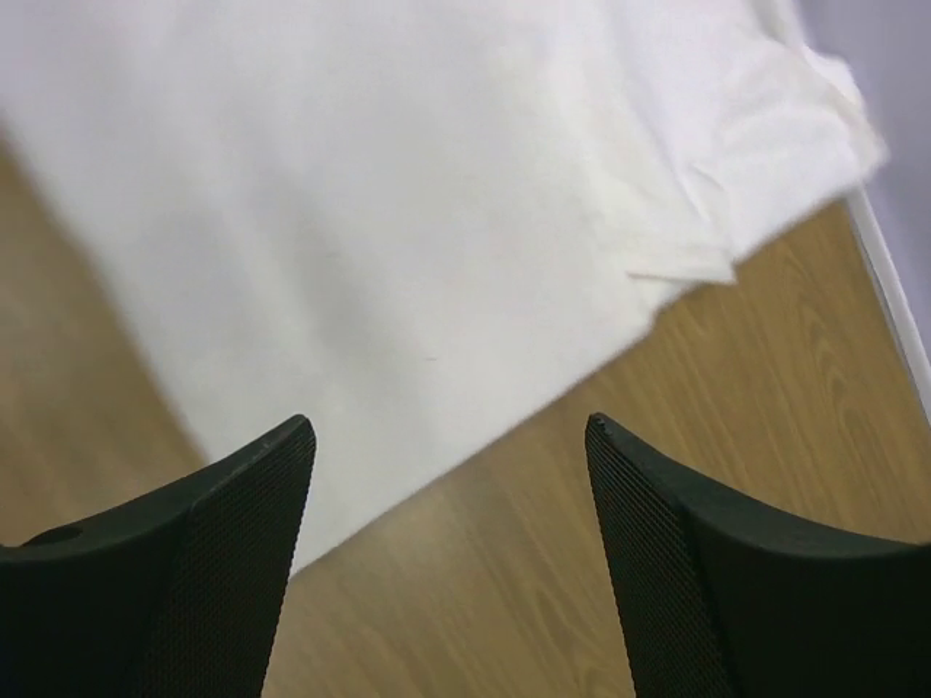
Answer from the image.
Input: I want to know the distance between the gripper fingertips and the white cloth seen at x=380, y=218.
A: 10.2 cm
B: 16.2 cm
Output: B
